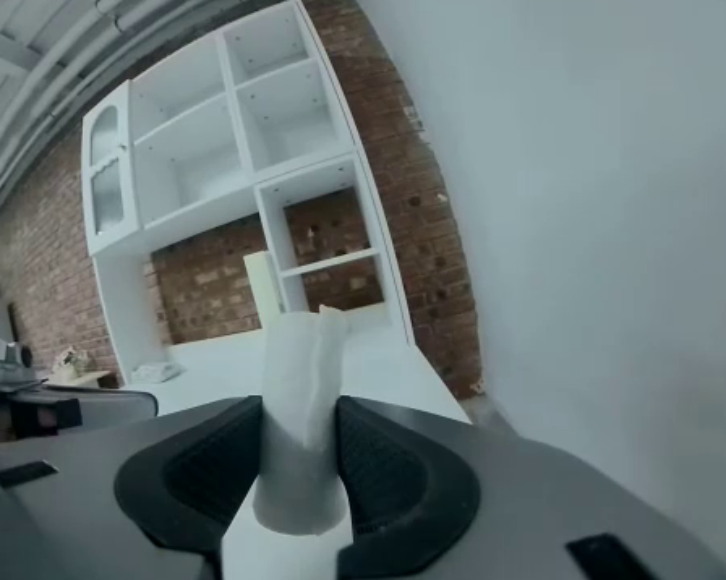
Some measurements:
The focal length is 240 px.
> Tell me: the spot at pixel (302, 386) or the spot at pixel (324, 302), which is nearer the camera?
the spot at pixel (302, 386)
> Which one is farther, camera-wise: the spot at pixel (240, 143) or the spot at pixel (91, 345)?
the spot at pixel (91, 345)
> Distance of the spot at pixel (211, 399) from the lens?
approximately 19.4 in
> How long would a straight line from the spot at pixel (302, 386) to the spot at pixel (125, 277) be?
approximately 41.6 in
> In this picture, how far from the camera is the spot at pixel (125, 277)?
approximately 26.5 in
